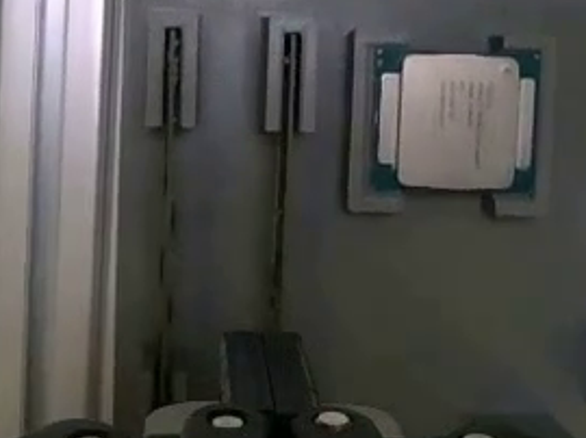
If the robot picked up the grey parts holder located at (x=441, y=311) and carried it over to the square silver processor, would it move up or down in the image?
A. down B. up
B
Considering the gripper fingers open to 2.4 centimeters, is the square silver processor too wide to fit between them?
A. Yes B. No
A
In this wrist photo, which way must the grey parts holder located at (x=441, y=311) be shifted sideways to sit at the horizontal centre?
A. left B. right
A
